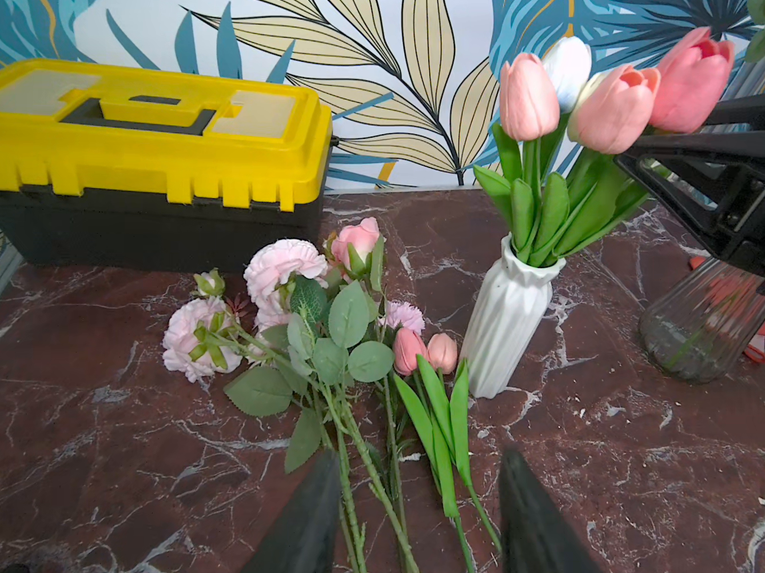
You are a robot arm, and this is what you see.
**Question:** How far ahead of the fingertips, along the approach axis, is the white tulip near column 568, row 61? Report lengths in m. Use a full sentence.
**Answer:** The forward offset of the white tulip near column 568, row 61 from the gripper's fingertips along the gripper's axis is 0.186 m.

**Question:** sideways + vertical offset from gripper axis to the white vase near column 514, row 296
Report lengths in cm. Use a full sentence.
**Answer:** The sideways and vertical offset from the gripper's axis to the white vase near column 514, row 296 is 8.3 cm to the right and 9.4 cm down.

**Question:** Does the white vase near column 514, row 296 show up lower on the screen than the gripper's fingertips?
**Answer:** No.

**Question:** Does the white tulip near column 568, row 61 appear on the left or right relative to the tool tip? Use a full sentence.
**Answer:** To bring the tool in line with the white tulip near column 568, row 61, nudge it right.

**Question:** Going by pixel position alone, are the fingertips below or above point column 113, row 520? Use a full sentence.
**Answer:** In the photo, the fingertips are above point column 113, row 520.

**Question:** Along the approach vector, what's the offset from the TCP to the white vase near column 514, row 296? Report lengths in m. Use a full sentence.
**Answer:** Along the gripper's pointing direction, the white vase near column 514, row 296 lies ahead of the fingertips by 0.206 m.

